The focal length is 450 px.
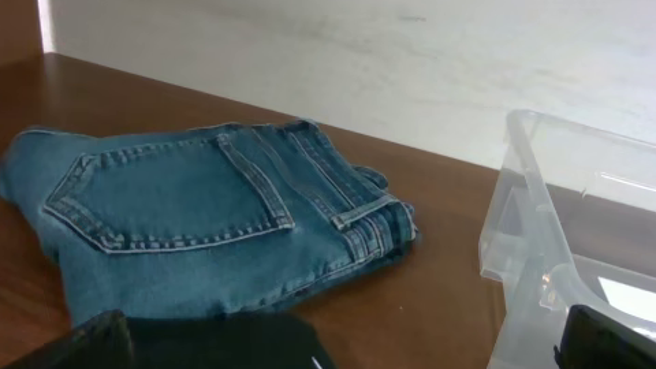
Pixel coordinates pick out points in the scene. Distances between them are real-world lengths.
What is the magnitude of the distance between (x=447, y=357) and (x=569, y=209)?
0.213 meters

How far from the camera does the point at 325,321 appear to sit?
0.329 meters

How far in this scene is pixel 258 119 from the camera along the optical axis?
2.027 feet

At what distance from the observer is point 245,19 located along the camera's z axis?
60.2 centimetres

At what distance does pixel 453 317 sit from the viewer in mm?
353

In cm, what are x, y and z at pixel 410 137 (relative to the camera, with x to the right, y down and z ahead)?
(11.7, -6.7, 62.1)

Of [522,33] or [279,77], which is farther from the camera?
[279,77]

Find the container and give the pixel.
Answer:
(528, 294)

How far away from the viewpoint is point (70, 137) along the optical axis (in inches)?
14.96

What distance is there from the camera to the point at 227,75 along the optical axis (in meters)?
0.645

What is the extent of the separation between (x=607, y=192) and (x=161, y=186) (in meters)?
0.401

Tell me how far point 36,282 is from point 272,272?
0.551 feet

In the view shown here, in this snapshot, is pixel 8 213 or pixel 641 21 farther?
pixel 641 21

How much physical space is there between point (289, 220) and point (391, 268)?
0.115m

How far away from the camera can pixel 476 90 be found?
0.570 metres

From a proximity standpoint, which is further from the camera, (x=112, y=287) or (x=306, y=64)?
(x=306, y=64)

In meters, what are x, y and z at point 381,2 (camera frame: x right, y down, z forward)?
(0.068, -0.229, 0.549)

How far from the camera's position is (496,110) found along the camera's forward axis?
1.884 ft
